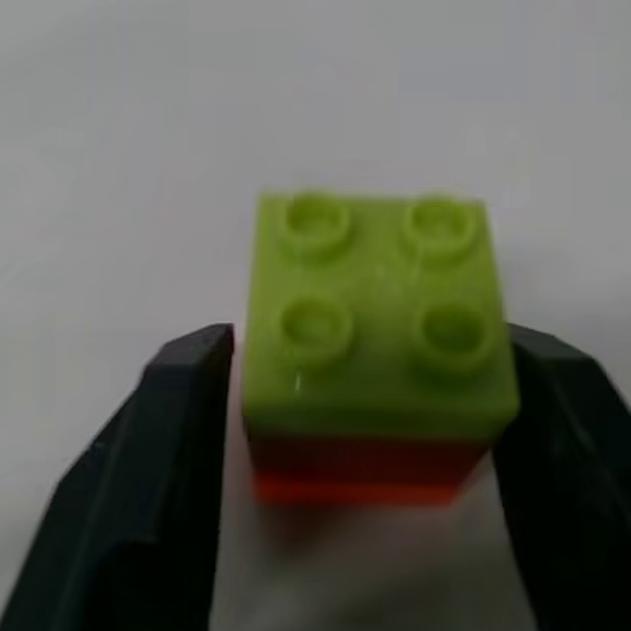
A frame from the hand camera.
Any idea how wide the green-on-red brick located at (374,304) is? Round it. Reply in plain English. The green-on-red brick located at (374,304) is approximately 3 cm in width.
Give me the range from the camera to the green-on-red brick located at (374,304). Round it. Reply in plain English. The green-on-red brick located at (374,304) appears at a camera distance of 8 cm.
